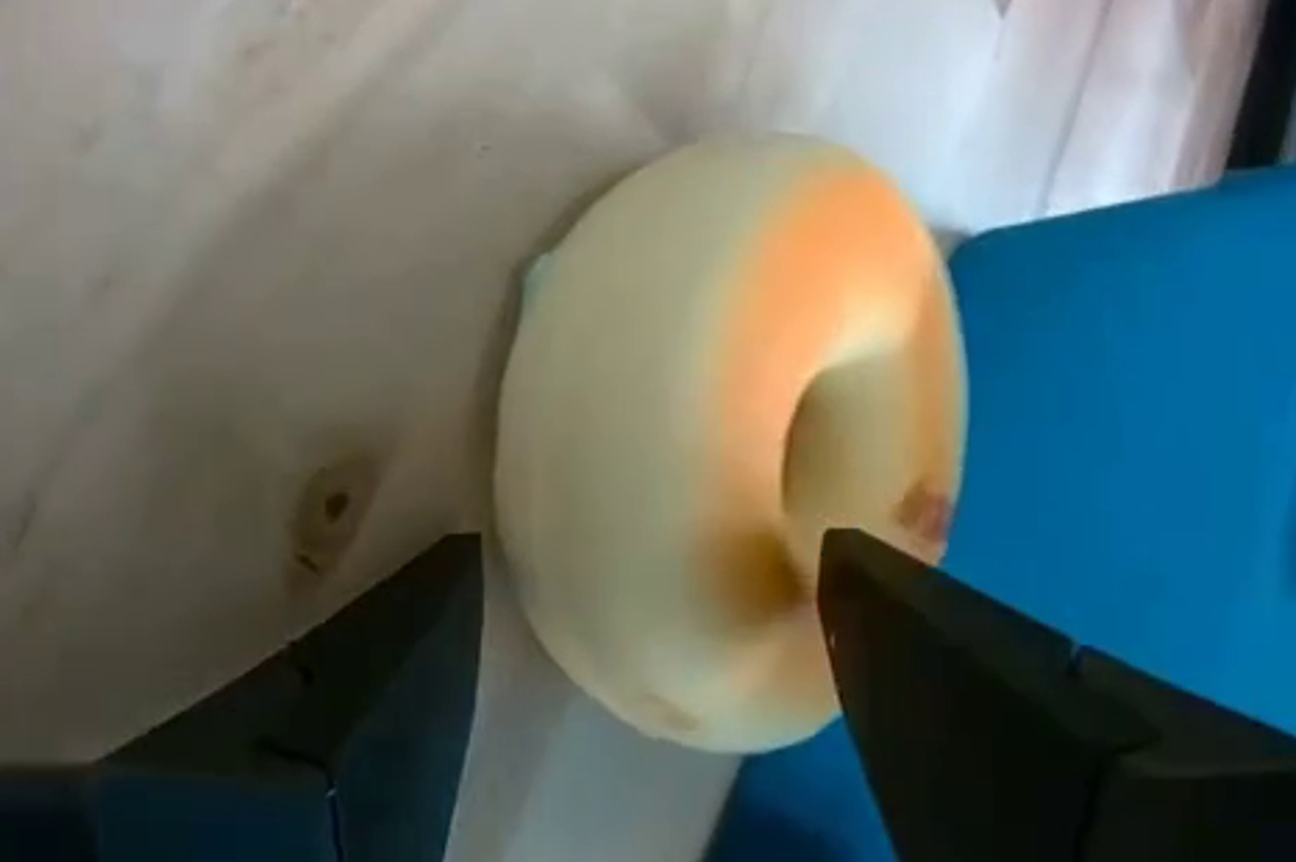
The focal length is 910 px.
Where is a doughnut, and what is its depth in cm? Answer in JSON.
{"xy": [732, 390], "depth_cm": 10.0}
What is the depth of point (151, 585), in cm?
8.7
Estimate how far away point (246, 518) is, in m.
0.093
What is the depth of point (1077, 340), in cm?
15.8
